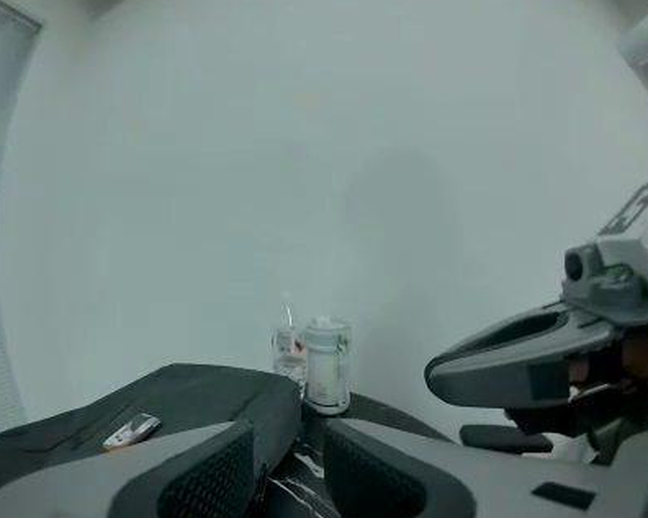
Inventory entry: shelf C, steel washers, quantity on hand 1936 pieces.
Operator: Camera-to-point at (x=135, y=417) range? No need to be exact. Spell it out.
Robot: Twenty-one centimetres.
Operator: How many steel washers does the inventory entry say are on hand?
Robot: The entry lists 1936 pieces on hand.
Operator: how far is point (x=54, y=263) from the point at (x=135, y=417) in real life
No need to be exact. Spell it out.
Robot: Ninety-nine centimetres.
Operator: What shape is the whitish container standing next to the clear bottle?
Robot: It is roughly cylindrical.
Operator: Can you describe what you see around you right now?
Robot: I'm facing a plain, pale wall, with a dark round-edged surface in front of it holding a clear bottle and a whitish cylindrical container. To the left, a small light-coloured object lies on something covered in dark fabric. My gripper's two fingers reach in from the bottom, and another grey mechanical device is visible on the right.
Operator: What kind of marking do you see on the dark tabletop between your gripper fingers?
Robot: It has white, marble-like veins running across it.
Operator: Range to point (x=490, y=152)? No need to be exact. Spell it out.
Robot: Sixty-one centimetres.
